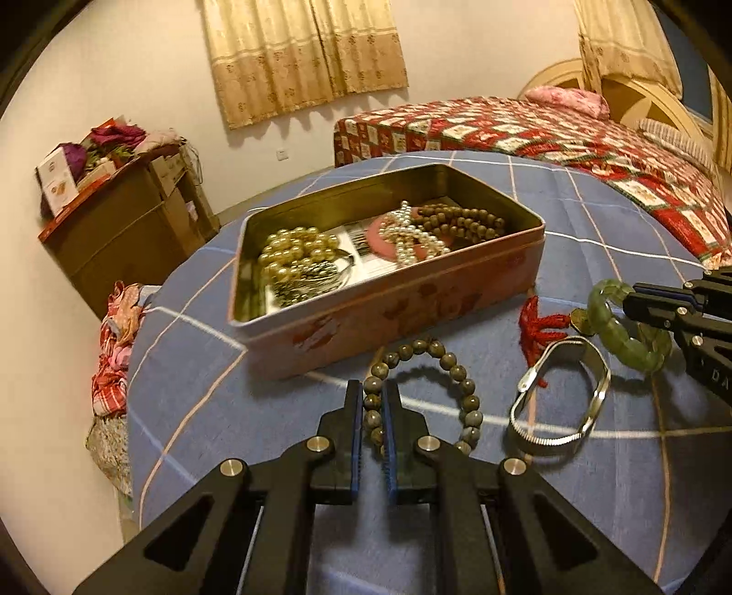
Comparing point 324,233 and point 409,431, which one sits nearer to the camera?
point 409,431

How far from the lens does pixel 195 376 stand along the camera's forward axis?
0.164 meters

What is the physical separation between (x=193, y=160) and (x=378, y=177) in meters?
2.098

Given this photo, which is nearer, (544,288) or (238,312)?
(238,312)

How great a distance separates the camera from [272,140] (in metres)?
1.804

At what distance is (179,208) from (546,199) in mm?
1322

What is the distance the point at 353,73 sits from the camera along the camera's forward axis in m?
1.594

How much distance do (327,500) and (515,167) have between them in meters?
0.437

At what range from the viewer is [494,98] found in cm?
139.1

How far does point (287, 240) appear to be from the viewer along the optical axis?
21.8 cm

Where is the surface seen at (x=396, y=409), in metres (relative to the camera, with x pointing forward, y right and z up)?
(0.092, 0.009, -0.032)

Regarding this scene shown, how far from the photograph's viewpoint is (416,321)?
0.163m

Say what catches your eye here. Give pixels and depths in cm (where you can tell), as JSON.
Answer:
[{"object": "silver watch", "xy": [567, 398], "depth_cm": 11.9}, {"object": "pink tin box", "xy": [411, 311], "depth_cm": 15.7}, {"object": "red knotted cord", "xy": [538, 325]}, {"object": "grey-brown bead bracelet", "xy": [457, 375]}]

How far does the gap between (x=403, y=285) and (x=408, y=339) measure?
0.039 meters

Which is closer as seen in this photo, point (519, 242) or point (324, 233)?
point (519, 242)

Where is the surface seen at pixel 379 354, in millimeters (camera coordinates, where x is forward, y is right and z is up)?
(165, 6, -23)

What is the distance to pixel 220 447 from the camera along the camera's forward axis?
0.127 metres

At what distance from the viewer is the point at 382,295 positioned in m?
0.143
